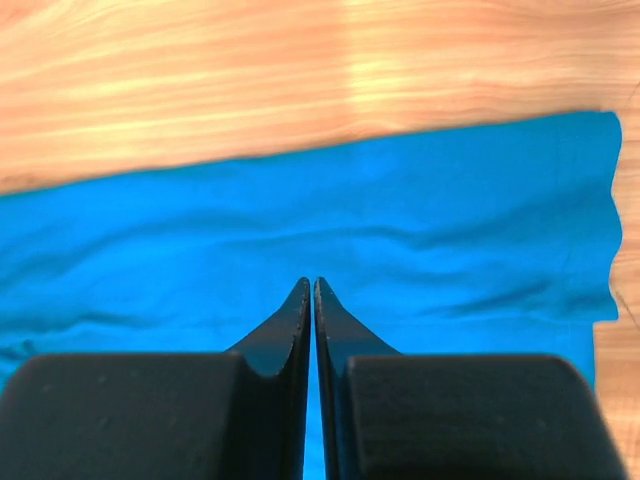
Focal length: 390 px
Let me know the depth of the spot at pixel (321,264).
22.4 cm
Tell me the distance between the camera and the spot at pixel (34,352).
26.5 cm
What's the camera's distance to the spot at pixel (230,101)?
21.0 cm
